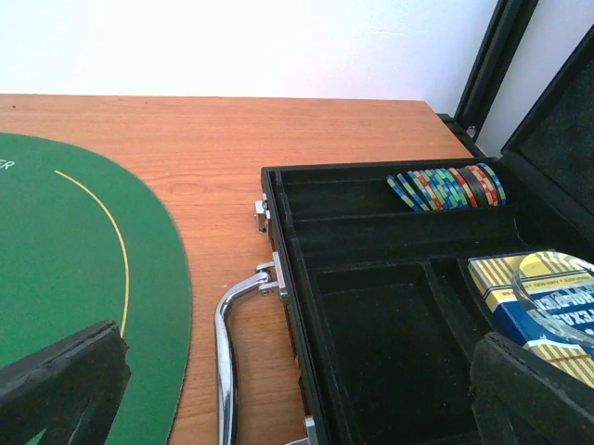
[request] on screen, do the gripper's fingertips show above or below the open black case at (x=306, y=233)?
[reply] below
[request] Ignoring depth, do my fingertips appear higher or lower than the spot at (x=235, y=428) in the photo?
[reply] higher
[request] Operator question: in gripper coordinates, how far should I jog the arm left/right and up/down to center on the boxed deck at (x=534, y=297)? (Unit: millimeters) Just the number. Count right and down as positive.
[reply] 131, 55
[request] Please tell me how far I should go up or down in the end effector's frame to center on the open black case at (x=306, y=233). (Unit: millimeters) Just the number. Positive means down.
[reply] 33
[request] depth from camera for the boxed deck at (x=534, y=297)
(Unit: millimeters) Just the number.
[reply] 203
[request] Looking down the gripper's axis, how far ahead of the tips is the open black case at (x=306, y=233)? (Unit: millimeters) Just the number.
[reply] 131
